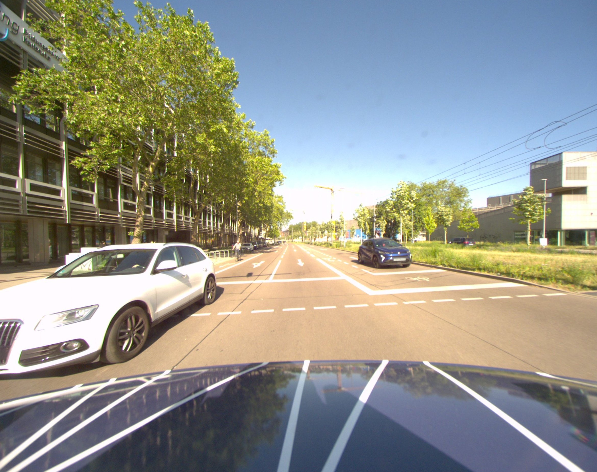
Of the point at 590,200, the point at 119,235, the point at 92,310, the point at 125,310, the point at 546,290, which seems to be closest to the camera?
the point at 92,310

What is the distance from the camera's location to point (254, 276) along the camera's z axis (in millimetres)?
11710

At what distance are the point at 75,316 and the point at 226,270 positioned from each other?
12.1 m

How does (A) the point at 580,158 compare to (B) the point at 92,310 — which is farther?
(A) the point at 580,158

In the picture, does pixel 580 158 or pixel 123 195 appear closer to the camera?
pixel 123 195

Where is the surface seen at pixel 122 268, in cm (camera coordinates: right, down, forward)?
(-371, 70, 504)

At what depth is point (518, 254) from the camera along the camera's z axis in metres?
16.6

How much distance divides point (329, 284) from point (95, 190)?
20.3 meters

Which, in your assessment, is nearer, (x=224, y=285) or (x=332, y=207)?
(x=224, y=285)

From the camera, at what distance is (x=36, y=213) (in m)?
15.4

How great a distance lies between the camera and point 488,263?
424 inches

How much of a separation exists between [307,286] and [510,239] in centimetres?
4870

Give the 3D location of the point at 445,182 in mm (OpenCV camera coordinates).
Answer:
(48587, -17755, 75316)

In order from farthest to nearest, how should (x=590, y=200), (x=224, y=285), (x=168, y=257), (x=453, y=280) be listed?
(x=590, y=200)
(x=224, y=285)
(x=453, y=280)
(x=168, y=257)

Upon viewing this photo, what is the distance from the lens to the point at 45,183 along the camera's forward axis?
1618cm

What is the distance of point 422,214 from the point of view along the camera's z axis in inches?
2629

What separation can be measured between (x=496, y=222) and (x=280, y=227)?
180 feet

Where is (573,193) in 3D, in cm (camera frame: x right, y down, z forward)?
(4095, -626, 3313)

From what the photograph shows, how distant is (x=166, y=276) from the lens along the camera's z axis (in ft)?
13.5

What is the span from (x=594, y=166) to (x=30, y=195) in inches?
2379

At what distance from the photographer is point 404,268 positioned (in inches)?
462

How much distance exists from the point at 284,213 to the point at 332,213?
1806 centimetres

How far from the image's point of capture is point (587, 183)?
31514 mm
